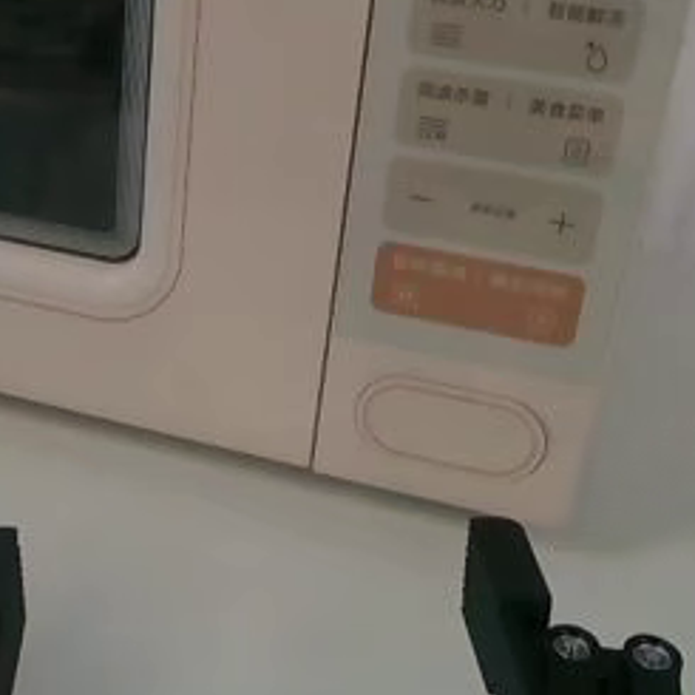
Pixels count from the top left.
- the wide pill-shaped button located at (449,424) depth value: 340 mm
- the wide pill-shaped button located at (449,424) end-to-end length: 56 mm
